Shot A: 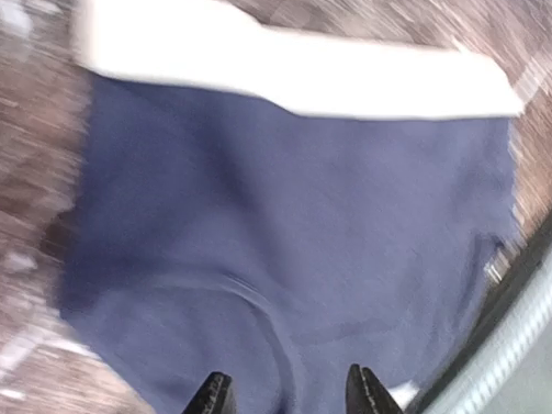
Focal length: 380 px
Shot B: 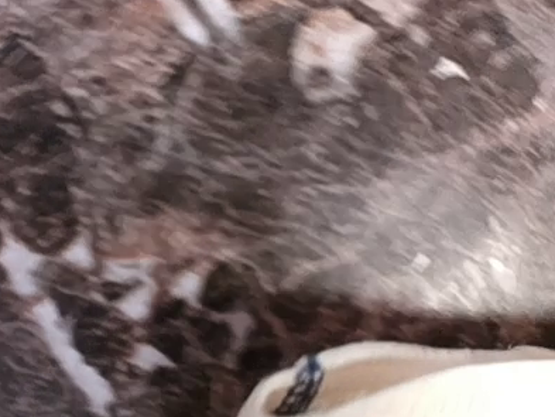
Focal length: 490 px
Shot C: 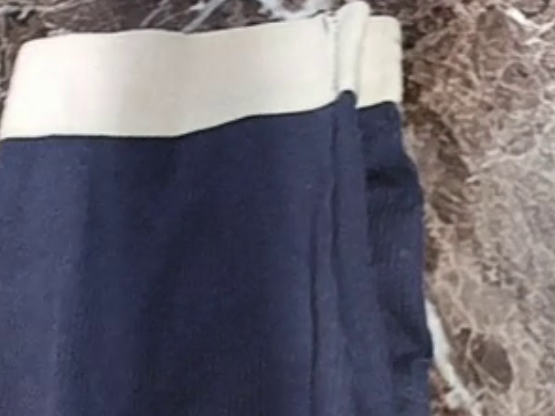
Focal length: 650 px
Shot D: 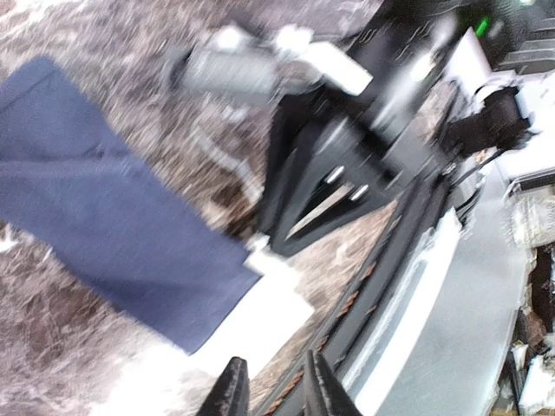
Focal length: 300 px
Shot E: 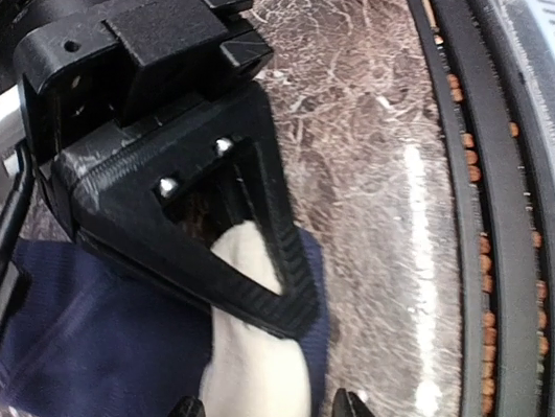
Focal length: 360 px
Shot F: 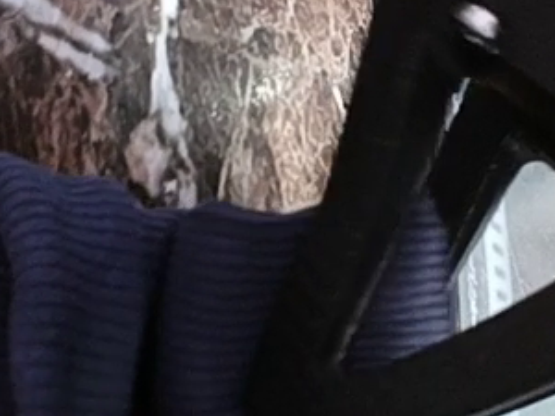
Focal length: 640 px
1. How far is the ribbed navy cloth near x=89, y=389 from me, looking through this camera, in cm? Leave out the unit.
7.6
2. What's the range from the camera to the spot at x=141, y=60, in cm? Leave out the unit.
12.0
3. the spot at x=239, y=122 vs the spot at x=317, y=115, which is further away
spot at x=317, y=115
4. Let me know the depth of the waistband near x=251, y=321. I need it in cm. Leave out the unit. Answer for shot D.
19.4
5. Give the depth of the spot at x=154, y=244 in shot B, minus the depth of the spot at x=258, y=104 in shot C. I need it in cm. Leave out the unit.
-11.4
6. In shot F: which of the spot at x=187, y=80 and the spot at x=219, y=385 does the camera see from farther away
spot at x=187, y=80
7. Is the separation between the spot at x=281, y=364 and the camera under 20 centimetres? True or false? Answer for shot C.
True.
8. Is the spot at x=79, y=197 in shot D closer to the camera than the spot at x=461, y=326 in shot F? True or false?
True.
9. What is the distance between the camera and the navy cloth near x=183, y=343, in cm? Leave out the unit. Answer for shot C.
17.7
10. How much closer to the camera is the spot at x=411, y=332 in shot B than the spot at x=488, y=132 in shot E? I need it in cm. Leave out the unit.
6.5
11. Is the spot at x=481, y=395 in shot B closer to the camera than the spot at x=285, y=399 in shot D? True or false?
True.
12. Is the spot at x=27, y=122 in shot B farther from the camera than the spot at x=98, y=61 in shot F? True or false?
False.
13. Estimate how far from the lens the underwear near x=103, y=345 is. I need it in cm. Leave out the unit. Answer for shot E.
14.0
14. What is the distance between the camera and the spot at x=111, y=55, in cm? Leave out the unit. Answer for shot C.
21.8
